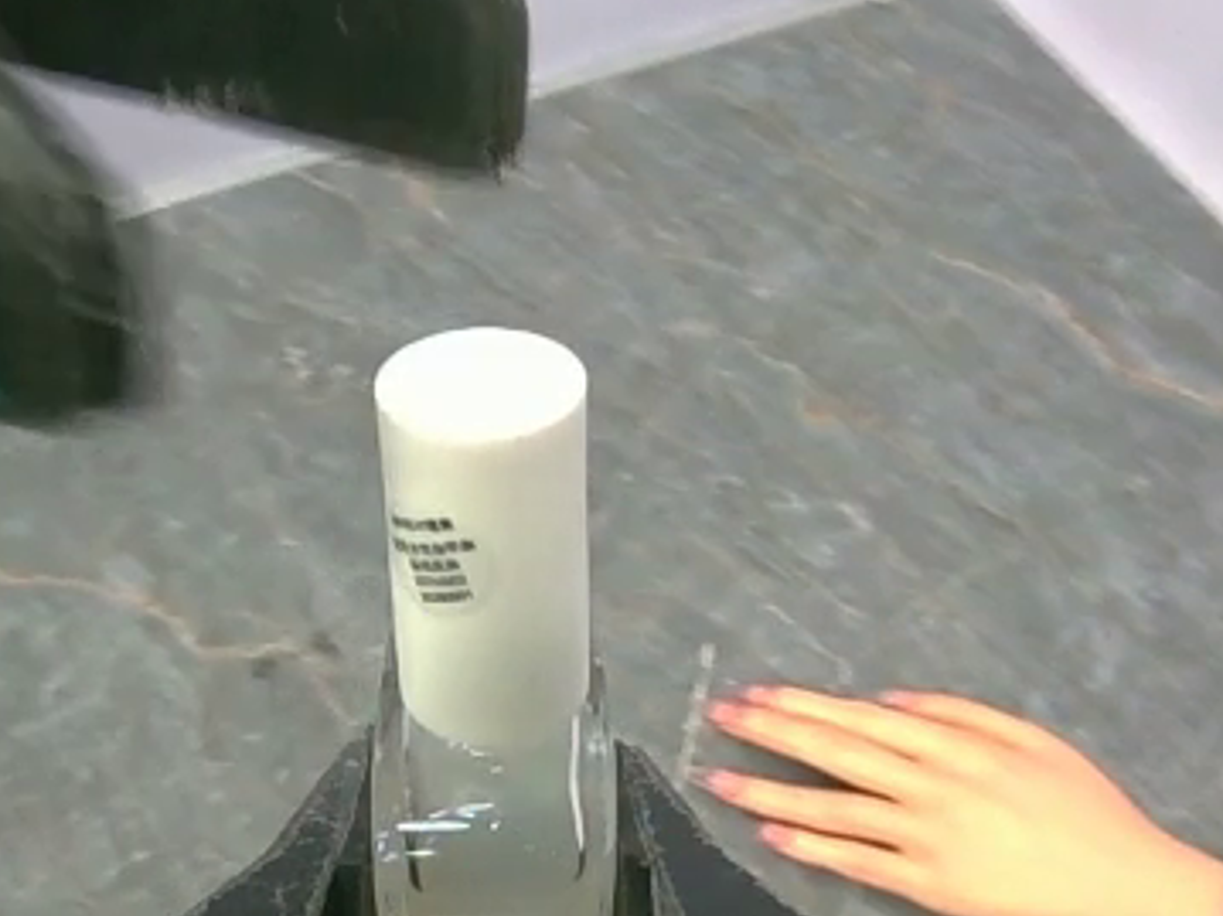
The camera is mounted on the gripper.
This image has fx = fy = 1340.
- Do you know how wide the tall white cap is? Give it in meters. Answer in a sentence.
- From the image, the width of the tall white cap is estimated at 0.015 m.
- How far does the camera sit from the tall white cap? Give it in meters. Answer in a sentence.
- The tall white cap sits 0.096 m from the camera.
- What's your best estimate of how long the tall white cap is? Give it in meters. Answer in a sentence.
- The object referred to as the tall white cap is roughly 0.033 m long.
